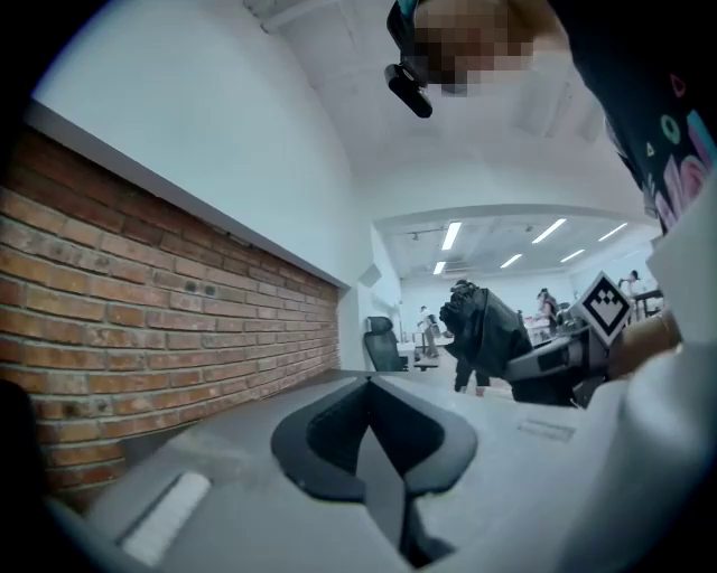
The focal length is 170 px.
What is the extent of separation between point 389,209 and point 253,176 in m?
1.42

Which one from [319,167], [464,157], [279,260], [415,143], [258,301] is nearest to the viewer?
[258,301]

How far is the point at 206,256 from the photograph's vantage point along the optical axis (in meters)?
0.47

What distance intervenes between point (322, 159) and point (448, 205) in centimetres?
127.1

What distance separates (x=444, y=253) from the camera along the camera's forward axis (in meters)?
4.18

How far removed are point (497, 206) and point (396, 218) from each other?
1.13 metres

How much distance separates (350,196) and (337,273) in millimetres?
1033

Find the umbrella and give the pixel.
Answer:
(484,330)

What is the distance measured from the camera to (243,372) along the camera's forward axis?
54.9cm

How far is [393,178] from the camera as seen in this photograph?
5.696 ft

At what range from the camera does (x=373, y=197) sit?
1763mm

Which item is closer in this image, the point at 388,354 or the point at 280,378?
the point at 280,378

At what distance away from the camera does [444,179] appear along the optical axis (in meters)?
1.56

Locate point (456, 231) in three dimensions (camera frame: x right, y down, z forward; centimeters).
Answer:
(201.9, -123.0, 319.9)

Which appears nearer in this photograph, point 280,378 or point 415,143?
point 280,378

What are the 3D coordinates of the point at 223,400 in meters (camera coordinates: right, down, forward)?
(-0.490, 0.398, 0.438)

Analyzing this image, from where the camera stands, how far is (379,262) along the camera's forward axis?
1784 millimetres

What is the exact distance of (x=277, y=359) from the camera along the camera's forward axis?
0.73 metres
